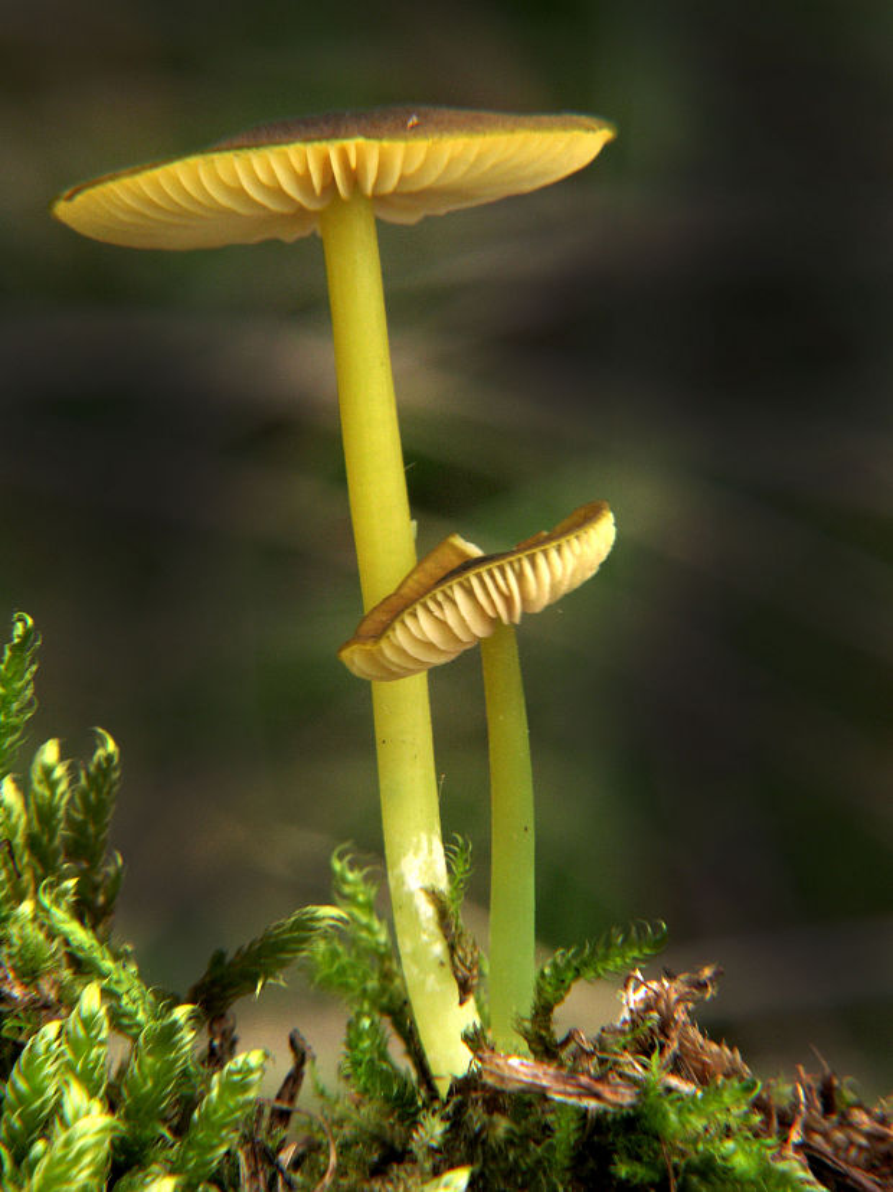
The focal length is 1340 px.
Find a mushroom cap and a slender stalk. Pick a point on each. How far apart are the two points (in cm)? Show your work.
Mushroom cap: at (329, 172), depth ≈ 8.3 cm
Slender stalk: at (378, 578), depth ≈ 8.9 cm
Offset in the image plane ≈ 2.5 cm
Depth offset = 8.9 - 8.3 = 0.6 cm
Total distance = √(offset in the image plane² + depth offset²) = √(2.5² + 0.6²) = 2.6 cm
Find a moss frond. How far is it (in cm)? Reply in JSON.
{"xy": [261, 959], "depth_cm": 8.4}
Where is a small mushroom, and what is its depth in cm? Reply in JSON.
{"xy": [376, 482], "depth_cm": 8.9}
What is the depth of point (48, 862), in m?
0.085
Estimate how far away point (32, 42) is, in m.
0.113
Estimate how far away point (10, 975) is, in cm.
7.5
